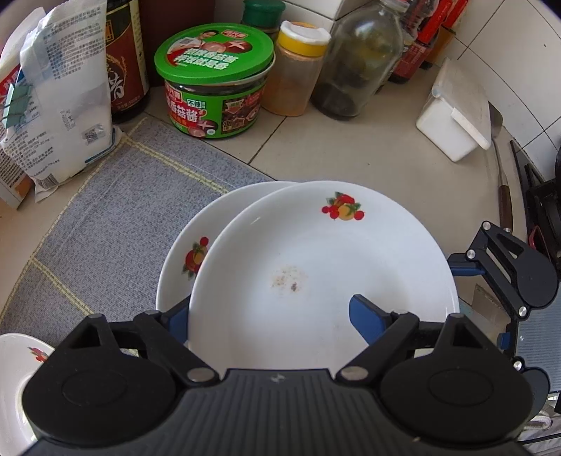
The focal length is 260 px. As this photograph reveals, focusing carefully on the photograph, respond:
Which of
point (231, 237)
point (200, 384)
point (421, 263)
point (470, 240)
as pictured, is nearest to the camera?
point (200, 384)

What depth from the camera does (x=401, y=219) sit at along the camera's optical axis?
162 mm

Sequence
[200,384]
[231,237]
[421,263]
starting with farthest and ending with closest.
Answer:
[421,263] > [231,237] > [200,384]

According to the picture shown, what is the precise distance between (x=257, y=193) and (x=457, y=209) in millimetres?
262

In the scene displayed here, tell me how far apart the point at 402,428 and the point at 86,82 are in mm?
245

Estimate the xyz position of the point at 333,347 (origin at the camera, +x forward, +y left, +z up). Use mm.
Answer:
(150, -35, -70)

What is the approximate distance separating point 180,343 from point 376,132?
30.1 cm

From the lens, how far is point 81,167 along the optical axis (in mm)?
176

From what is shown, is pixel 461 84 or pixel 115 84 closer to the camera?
pixel 115 84

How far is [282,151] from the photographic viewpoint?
23.8 centimetres

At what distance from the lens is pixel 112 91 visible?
0.559ft

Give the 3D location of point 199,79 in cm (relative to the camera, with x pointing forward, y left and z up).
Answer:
(15.4, 5.4, 10.9)

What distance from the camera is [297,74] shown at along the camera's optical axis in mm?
210

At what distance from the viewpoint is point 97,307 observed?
0.16 metres

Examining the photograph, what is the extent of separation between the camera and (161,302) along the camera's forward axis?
136 millimetres

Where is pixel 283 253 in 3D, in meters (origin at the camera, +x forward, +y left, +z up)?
(0.158, -0.004, -0.011)

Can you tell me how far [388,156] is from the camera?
10.67 inches

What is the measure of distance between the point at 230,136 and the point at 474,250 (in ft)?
0.75

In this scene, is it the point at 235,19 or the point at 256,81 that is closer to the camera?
the point at 256,81

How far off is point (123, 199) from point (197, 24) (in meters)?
0.19

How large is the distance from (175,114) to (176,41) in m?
0.07

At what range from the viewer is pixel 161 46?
0.17 meters
